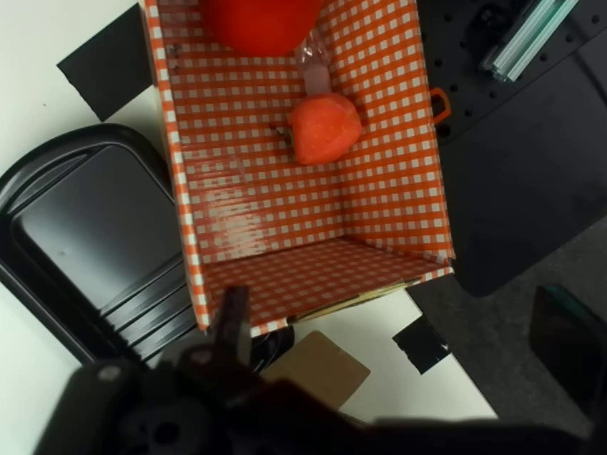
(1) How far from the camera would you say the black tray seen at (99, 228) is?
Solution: 41.3 cm
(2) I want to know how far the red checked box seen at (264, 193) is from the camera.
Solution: 40.5 cm
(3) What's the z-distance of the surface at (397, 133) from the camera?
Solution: 37.8 cm
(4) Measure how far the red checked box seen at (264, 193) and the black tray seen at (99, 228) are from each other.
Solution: 13.5 cm
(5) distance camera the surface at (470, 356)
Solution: 141.0 cm
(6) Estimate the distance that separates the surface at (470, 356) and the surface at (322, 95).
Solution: 120.0 cm
